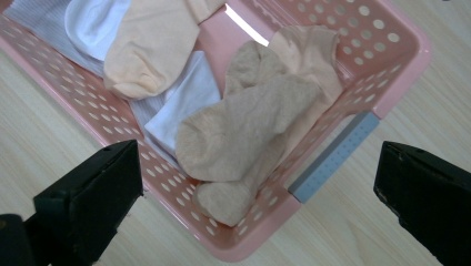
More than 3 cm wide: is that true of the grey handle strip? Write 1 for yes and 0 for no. 0
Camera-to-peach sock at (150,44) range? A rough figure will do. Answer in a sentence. I'd estimate 23 cm.
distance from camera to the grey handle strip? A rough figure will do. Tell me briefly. Maybe 16 cm.
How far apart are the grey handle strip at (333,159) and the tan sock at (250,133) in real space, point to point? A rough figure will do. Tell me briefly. Approximately 7 cm.
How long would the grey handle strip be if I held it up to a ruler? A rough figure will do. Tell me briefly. Around 8 cm, longest side.
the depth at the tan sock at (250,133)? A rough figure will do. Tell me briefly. Roughly 21 cm from the viewpoint.
